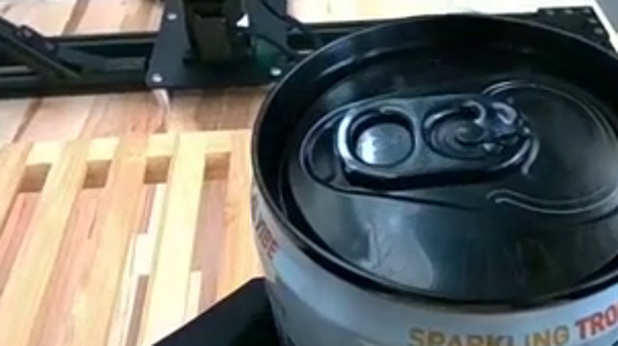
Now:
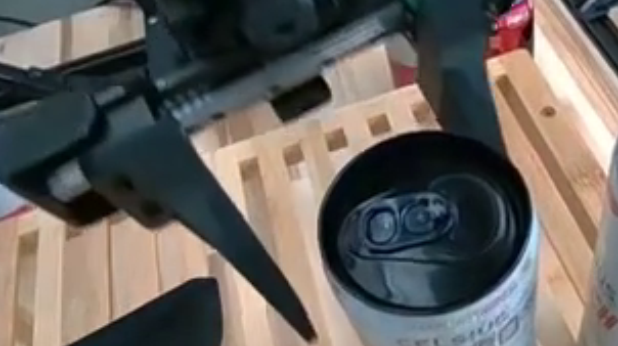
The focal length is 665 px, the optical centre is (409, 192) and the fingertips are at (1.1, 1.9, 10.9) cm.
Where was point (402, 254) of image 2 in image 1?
[412, 193]
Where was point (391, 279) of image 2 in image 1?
[382, 236]
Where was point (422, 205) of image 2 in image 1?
[469, 117]
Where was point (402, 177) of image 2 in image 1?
[432, 76]
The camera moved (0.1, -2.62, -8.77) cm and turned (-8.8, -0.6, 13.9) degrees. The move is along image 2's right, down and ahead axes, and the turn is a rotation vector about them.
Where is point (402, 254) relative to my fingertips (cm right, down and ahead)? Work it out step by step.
Match in image 1: (412, 193)
Lens distortion: small
Corrected for the turn = (412, 193) rotated by (8.8, 0.6, -13.9) degrees = (407, 89)
Shift in y = 89 − 254 = -165 px
Pixels from centre = 89 − 192 = -103 px
Depth = (focal length × move down − pixels from centre × move ahead) / shift = (665 × (-2.62) − (-103) × (-8.77)) / (-165) = (-1742.3 − 903.31) / (-165) = -2645.61 / (-165) = 16.0 cm
Right of the camera = (x − centre x) × depth / focal length = (402 − 409) × 16.0 / 665 = -0.2 cm
Down from the camera = (y − centre y) × depth / focal length = (254 − 192) × 16.0 / 665 = 1.5 cm
Offset = (right, down, depth) − fingertips = (-0.2, 1.5, 16.0) − (1.1, 1.9, 10.9) = (-1.3, -0.4, 5.1) cm
If I closed now, would that point be between the fingertips? no
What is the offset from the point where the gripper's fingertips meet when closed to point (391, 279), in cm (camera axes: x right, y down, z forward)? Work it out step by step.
Match in image 1: (382, 236)
Lens distortion: small
Corrected for the turn = (382, 236) rotated by (8.8, 0.6, -13.9) degrees = (388, 139)
Shift in y = 139 − 279 = -140 px
Pixels from centre = 139 − 192 = -53 px
Depth = (focal length × move down − pixels from centre × move ahead) / shift = (665 × (-2.62) − (-53) × (-8.77)) / (-140) = (-1742.3 − 464.81) / (-140) = -2207.11 / (-140) = 15.8 cm
Right of the camera = (x − centre x) × depth / focal length = (391 − 409) × 15.8 / 665 = -0.4 cm
Down from the camera = (y − centre y) × depth / focal length = (279 − 192) × 15.8 / 665 = 2.1 cm
Offset = (right, down, depth) − fingertips = (-0.4, 2.1, 15.8) − (1.1, 1.9, 10.9) = (-1.5, 0.2, 4.9) cm
If I closed now, would that point be between the fingertips? no
